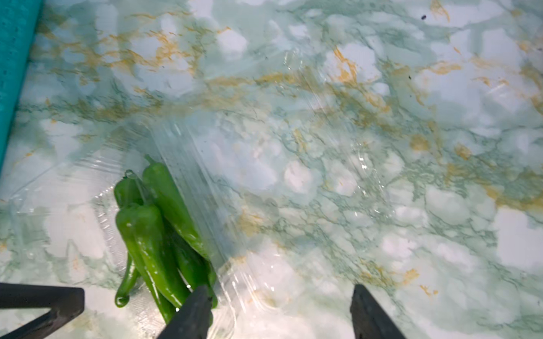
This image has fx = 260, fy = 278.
how far is it the tabletop located at [407, 167] to the point at [450, 60]
[mm] Just the number. -> 100
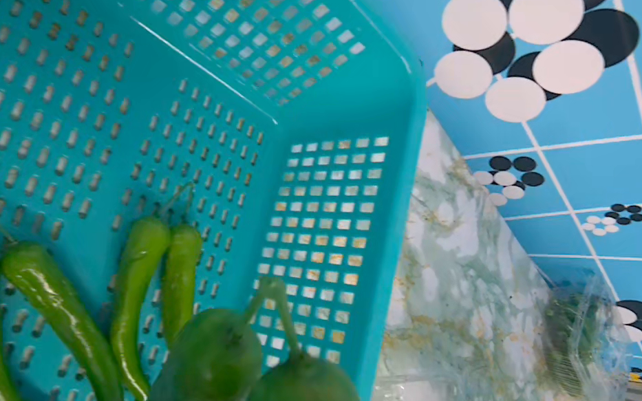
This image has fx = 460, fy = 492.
how far is it the point at [223, 67] to the point at [447, 120]
[mm] Just the number. -> 283
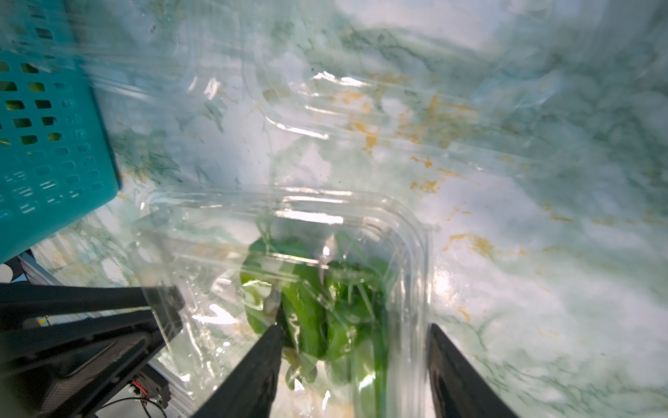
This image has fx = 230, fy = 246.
how far is it the point at [185, 148] to the point at [348, 51]
[mm] Just the number. -> 136
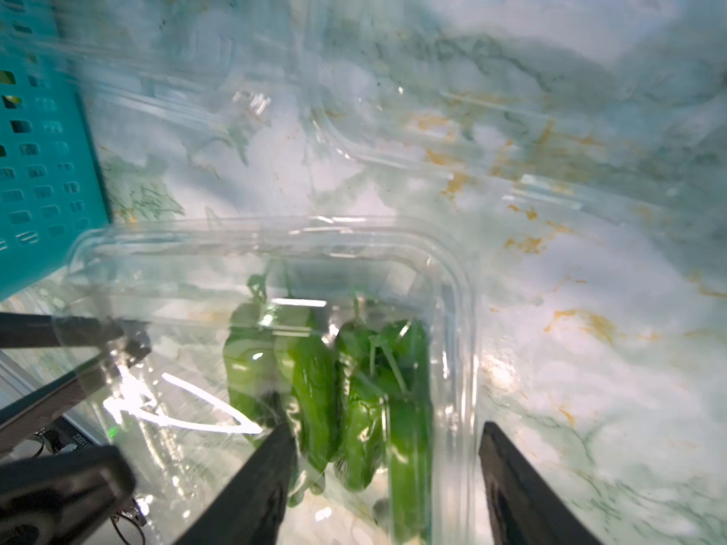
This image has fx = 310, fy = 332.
how far is it the point at [619, 237] to the point at [530, 193]
[mm] Just the number. -> 32
